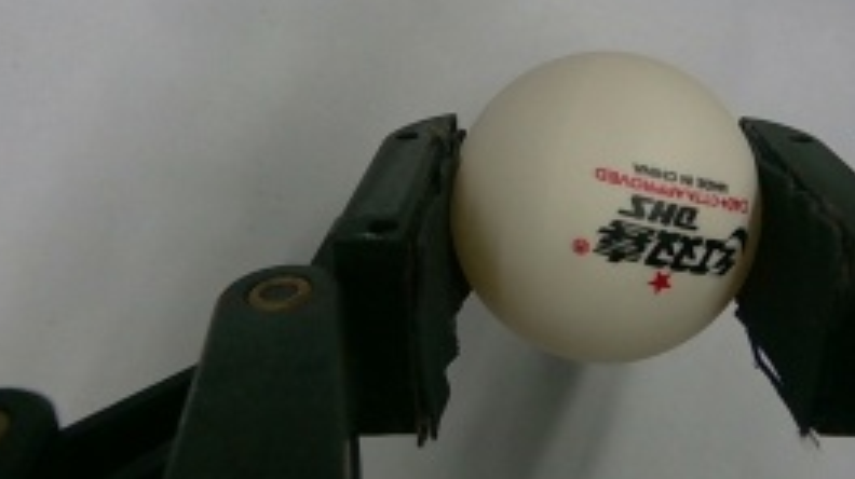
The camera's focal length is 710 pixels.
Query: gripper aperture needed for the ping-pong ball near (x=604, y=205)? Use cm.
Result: 3.4
